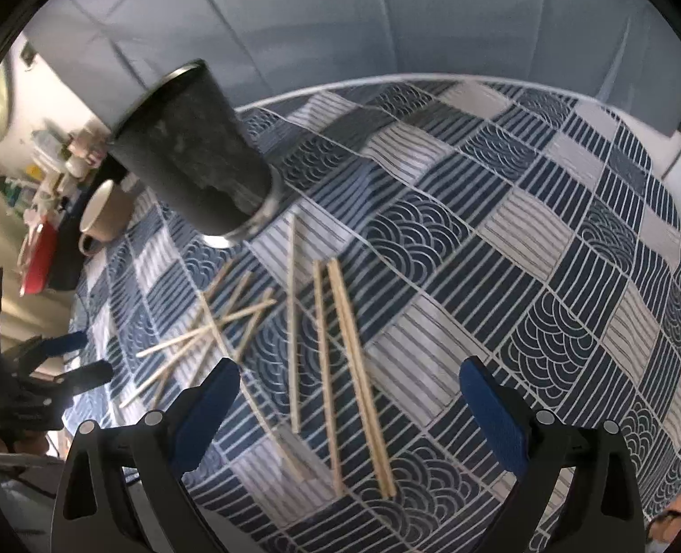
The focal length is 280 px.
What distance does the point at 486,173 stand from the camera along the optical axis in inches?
9.15

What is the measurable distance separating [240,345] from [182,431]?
16.7 cm

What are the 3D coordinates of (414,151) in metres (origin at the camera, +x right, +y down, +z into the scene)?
(0.077, -0.133, 0.262)

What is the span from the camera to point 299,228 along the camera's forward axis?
0.258m

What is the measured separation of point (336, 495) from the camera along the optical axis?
161 millimetres

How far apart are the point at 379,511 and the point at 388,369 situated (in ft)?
0.380

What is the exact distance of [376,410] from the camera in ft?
0.595

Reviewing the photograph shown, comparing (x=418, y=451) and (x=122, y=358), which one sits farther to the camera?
(x=122, y=358)

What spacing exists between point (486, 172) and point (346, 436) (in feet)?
0.884

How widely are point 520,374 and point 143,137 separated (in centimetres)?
32.3

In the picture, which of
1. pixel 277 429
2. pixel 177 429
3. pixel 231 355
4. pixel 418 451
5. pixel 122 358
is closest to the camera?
pixel 177 429

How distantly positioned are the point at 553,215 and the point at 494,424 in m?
0.223

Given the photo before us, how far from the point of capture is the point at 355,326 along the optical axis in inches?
8.22

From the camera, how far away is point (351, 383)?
0.194 metres

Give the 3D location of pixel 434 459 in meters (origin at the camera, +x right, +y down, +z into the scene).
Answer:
(0.067, 0.131, 0.157)

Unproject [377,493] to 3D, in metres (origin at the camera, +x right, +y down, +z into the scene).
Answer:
(0.027, 0.160, 0.155)

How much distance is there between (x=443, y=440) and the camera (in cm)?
16.1

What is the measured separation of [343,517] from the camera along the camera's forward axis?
0.151 m

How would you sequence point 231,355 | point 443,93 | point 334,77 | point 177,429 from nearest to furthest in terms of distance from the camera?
point 177,429 → point 231,355 → point 443,93 → point 334,77

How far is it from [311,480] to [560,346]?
8.77 inches

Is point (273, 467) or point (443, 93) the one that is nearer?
point (273, 467)

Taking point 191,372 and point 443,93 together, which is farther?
point 443,93

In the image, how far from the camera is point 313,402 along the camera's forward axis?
195 millimetres
